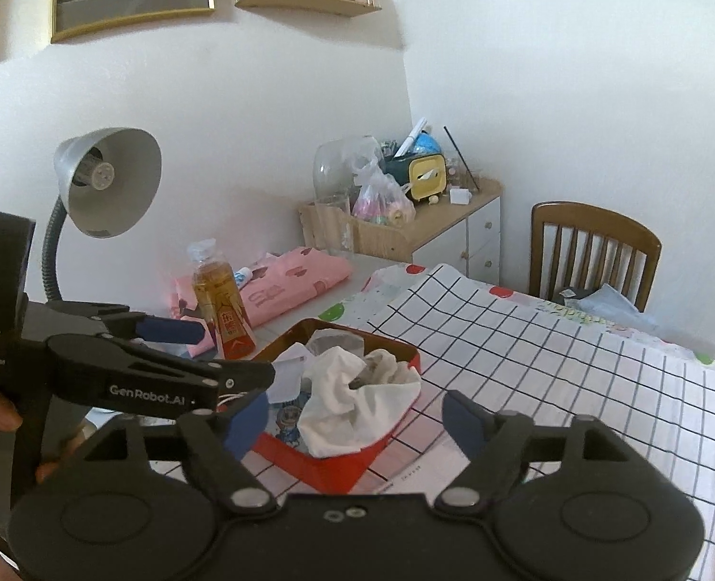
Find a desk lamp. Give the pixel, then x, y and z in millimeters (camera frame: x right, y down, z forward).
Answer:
(107,182), at (-312, -141, 352)

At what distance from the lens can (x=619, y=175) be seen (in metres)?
0.836

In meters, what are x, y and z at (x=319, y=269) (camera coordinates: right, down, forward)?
(-0.077, -0.042, 0.721)

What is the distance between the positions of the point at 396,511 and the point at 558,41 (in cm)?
123.8

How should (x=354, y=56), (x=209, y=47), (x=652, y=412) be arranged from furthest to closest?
1. (x=354, y=56)
2. (x=209, y=47)
3. (x=652, y=412)

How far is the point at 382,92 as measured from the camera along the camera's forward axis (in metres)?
1.094

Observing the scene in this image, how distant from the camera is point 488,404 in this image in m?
0.386

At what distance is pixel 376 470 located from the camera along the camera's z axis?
332 millimetres

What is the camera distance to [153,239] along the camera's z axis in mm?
680

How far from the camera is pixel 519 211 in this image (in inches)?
44.82

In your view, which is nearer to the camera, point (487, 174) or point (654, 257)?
point (654, 257)

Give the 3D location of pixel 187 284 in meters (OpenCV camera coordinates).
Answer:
(-0.366, -0.017, 0.709)

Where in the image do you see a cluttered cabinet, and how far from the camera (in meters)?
(413, 216), 0.925 meters

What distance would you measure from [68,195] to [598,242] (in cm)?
125.2

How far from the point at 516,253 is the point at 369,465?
3.580 ft

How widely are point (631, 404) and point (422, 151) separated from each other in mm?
1006

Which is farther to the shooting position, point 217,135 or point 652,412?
point 217,135

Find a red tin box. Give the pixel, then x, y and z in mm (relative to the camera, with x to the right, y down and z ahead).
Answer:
[336,467], at (-19, 158, 291)

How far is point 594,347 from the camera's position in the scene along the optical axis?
16.88 inches

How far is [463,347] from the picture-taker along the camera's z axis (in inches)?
19.09
